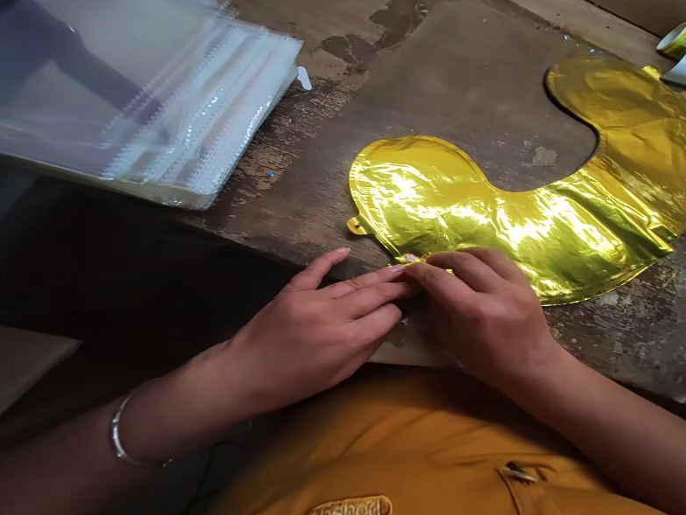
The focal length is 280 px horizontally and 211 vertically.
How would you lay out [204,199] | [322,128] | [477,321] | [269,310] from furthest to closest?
[322,128]
[204,199]
[269,310]
[477,321]

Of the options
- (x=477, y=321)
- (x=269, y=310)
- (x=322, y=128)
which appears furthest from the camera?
(x=322, y=128)

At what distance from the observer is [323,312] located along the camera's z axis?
0.565ft

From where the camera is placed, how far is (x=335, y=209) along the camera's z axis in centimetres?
23.7

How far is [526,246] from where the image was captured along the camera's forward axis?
22.6cm

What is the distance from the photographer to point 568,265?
0.220 metres

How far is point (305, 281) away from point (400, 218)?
103mm

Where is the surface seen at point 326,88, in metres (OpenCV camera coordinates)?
(-0.014, -0.213, 0.264)

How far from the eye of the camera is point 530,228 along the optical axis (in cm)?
22.8

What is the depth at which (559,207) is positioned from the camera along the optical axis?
0.746 ft

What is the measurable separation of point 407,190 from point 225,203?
148 mm

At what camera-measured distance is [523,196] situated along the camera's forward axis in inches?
9.19

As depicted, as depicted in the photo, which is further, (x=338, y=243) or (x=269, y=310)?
(x=338, y=243)

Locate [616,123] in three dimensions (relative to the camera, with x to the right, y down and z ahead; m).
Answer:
(0.304, -0.199, 0.253)

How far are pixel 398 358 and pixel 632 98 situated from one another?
0.457 m

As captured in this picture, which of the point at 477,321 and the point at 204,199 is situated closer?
the point at 477,321

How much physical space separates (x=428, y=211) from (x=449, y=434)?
0.224 meters

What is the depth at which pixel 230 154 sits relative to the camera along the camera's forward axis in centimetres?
21.3

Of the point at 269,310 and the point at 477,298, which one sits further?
the point at 269,310

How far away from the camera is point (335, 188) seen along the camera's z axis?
242 millimetres

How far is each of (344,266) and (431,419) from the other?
0.543 feet

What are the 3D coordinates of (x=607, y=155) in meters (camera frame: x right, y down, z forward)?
(0.284, -0.147, 0.248)

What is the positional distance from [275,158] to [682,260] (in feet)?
1.394
